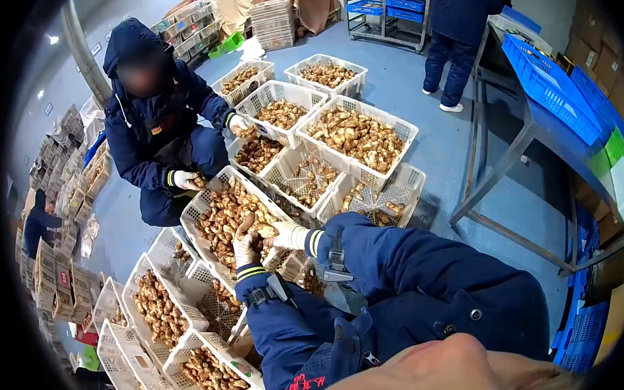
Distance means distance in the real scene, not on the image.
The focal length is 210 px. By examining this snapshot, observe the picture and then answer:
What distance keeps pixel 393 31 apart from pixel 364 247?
2883mm

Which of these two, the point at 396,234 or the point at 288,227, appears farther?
the point at 288,227

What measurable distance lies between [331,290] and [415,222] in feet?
1.815

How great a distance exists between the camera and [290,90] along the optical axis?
125.9 cm

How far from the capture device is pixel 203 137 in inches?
33.10

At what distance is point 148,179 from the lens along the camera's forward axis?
688 millimetres

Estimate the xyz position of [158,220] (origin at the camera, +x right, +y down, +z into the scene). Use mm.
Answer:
(-676, 114, 747)

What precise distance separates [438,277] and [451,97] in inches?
62.18

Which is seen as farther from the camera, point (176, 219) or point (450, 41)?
point (450, 41)

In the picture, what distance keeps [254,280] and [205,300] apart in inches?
31.48

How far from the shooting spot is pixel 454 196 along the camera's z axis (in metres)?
1.018

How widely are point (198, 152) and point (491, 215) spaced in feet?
5.144

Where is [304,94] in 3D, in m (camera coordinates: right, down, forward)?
(-0.052, -0.607, 1.186)

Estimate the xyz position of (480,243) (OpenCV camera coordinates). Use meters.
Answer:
(0.900, 0.277, 0.860)

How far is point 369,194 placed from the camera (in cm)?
111.2

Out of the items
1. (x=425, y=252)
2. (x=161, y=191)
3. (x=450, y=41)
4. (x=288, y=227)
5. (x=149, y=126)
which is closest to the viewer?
(x=425, y=252)

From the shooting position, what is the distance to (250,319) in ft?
1.308

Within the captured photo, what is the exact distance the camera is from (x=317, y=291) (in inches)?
36.25

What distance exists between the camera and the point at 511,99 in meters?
1.293

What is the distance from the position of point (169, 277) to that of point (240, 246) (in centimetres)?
67.7

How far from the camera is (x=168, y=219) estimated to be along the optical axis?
0.789 meters

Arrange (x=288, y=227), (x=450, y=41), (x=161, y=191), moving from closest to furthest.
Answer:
(x=288, y=227), (x=161, y=191), (x=450, y=41)

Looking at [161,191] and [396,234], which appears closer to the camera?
[396,234]
